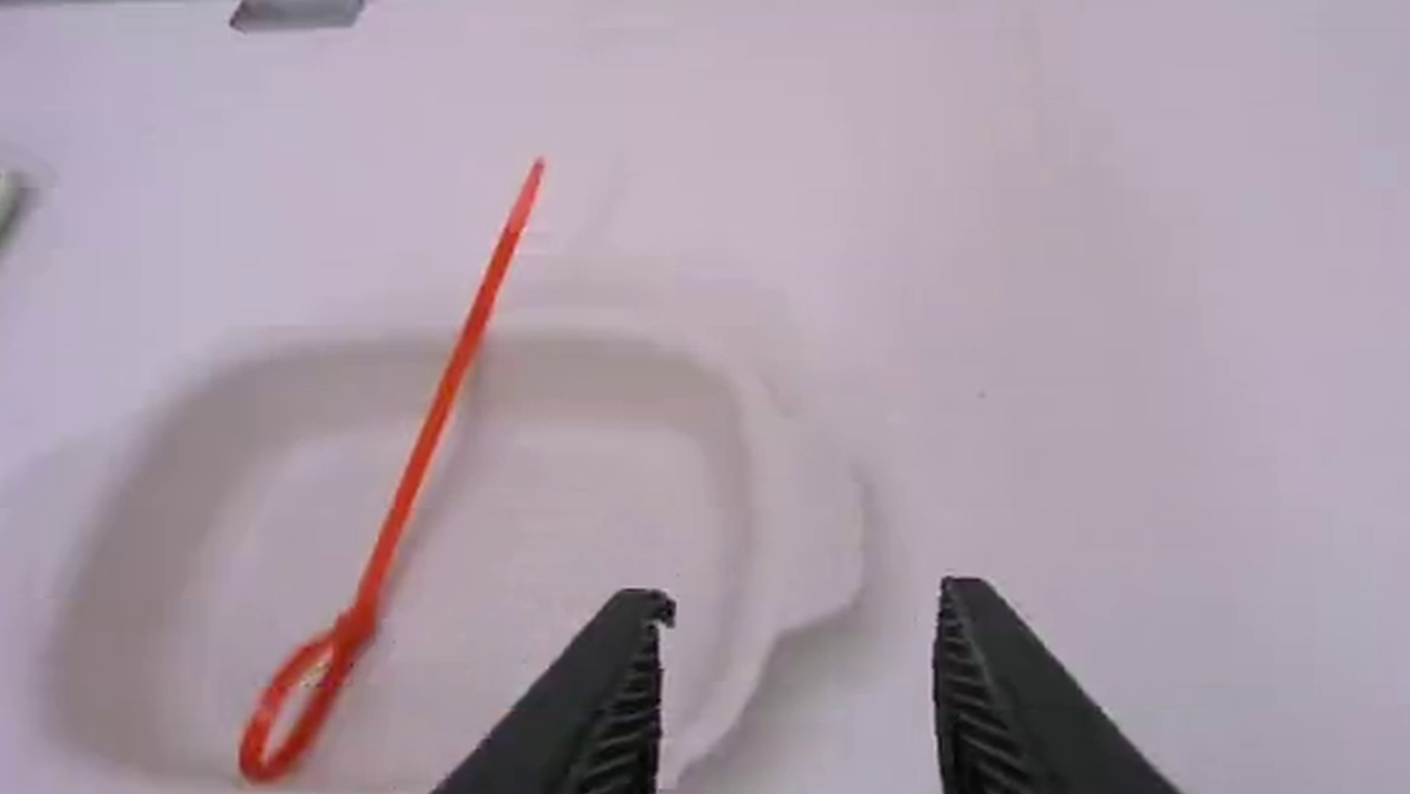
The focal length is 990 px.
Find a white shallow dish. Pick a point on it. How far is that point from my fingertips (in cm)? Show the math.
Where the fingertips would meet: at (806, 639), depth: about 9.5 cm
White shallow dish: at (622, 454), depth: about 32.1 cm
Ahead = object depth - fingertip depth = 32.1 - 9.5 = 22.6 cm
Right of the fingertips: about -5.9 cm
Down from the fingertips: about 2.2 cm
Straight-line distance = sqrt(ahead^2 + right^2 + down^2) = sqrt(22.6^2 + (-5.9)^2 + 2.2^2) = 23.5 cm
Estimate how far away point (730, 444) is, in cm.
29.7
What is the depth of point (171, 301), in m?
0.372
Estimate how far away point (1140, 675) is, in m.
0.272
